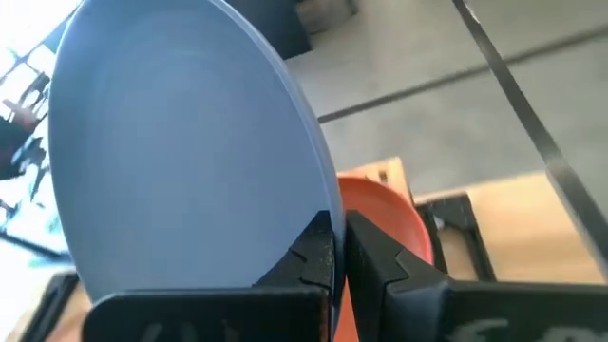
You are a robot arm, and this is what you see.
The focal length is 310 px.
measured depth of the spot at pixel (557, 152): 137 cm
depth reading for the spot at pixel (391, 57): 227 cm
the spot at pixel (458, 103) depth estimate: 176 cm
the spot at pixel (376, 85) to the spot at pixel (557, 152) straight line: 113 cm
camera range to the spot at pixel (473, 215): 46 cm
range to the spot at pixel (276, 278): 6 cm
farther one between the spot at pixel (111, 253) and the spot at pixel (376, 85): the spot at pixel (376, 85)
